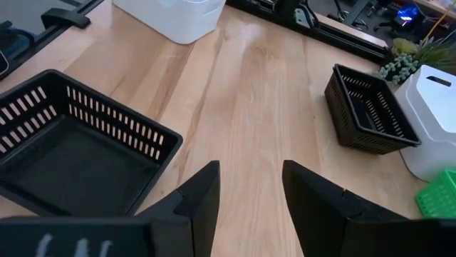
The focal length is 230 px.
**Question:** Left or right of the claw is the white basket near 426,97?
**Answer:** right

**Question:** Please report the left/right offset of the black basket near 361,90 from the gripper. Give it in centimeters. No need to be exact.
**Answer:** 24 cm to the right

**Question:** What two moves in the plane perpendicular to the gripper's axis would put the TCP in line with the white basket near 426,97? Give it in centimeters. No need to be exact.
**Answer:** 32 cm to the right, 3 cm down

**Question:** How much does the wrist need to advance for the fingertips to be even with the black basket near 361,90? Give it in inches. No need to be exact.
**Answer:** 13 in

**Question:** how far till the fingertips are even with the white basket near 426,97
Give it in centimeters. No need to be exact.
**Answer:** 28 cm

